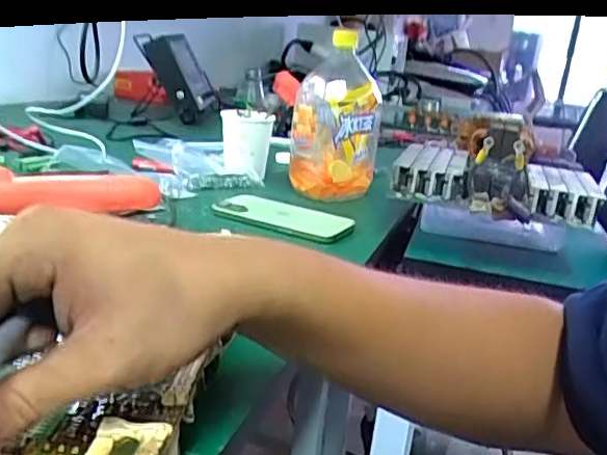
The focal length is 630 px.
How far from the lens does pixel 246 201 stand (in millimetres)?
719

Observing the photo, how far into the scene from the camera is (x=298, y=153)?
770 millimetres

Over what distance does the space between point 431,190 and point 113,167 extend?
33.1 cm

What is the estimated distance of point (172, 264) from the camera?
0.795ft

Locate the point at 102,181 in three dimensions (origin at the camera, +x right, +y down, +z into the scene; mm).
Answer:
(-175, -40, 559)

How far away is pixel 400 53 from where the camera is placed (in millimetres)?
2427

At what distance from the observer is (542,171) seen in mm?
689

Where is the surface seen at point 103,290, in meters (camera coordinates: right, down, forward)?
(-0.072, 0.023, 0.230)

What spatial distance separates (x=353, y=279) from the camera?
1.013 ft

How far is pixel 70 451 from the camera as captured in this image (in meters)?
0.242

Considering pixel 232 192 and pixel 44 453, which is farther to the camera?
pixel 232 192

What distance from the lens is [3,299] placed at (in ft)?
0.729

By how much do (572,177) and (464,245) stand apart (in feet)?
0.461

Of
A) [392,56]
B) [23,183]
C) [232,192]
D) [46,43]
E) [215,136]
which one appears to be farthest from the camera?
[392,56]

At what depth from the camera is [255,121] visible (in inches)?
32.98

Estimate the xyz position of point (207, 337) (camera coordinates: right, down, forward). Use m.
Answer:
(-0.038, 0.043, 0.250)

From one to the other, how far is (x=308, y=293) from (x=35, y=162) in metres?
0.621

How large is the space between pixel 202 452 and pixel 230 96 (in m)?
1.350

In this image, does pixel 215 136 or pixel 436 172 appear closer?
pixel 436 172

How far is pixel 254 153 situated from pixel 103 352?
649 mm

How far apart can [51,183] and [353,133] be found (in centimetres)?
35.4

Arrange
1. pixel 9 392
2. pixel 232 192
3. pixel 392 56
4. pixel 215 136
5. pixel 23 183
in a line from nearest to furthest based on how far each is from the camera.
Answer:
pixel 9 392 → pixel 23 183 → pixel 232 192 → pixel 215 136 → pixel 392 56
